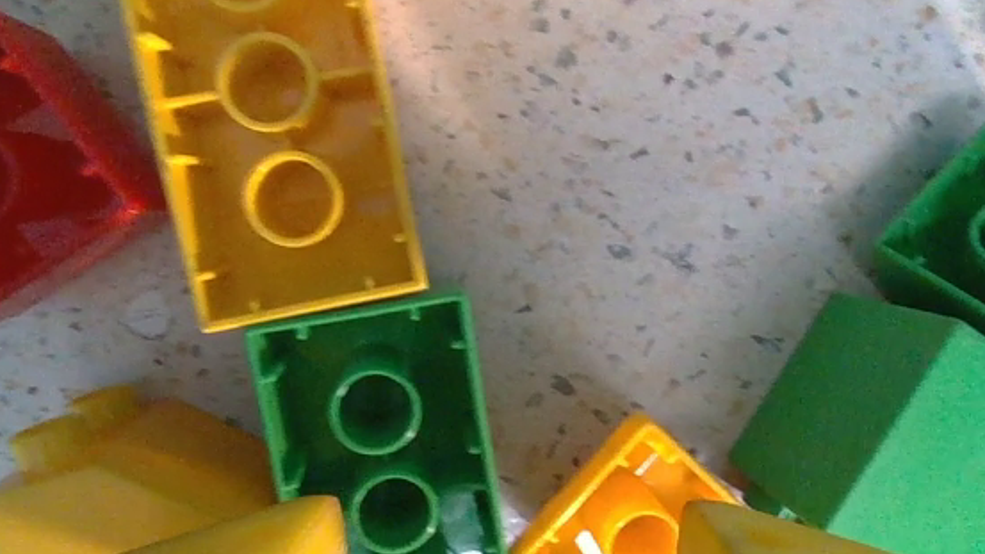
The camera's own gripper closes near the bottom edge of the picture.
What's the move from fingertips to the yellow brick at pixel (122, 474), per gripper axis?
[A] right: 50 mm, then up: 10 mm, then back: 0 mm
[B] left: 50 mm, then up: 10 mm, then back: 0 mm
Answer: [B]
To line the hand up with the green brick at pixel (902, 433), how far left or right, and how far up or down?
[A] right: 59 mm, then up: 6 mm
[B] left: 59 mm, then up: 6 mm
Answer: [A]
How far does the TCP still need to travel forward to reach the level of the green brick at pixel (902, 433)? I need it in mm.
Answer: 15 mm
